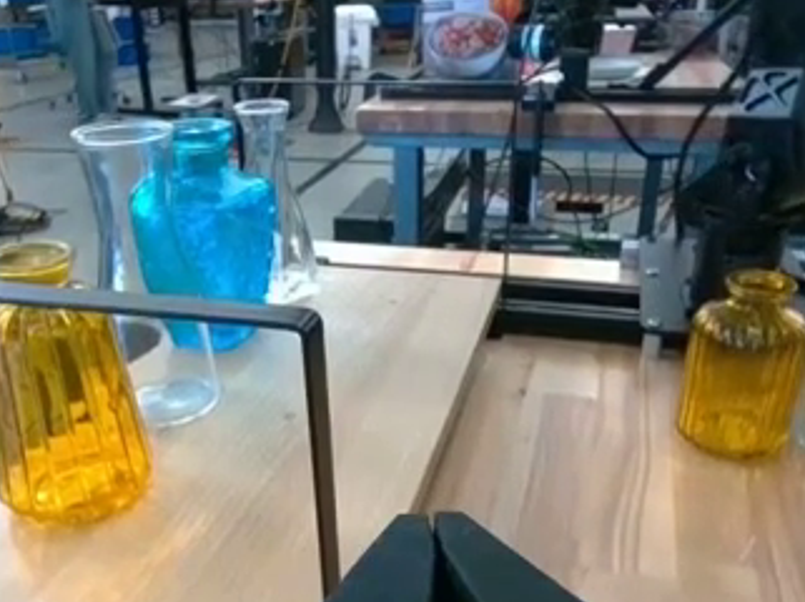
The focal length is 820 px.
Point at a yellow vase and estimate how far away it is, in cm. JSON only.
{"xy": [751, 332], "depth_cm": 43.6}
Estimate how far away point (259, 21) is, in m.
5.29
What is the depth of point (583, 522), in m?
0.41
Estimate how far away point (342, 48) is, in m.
5.01
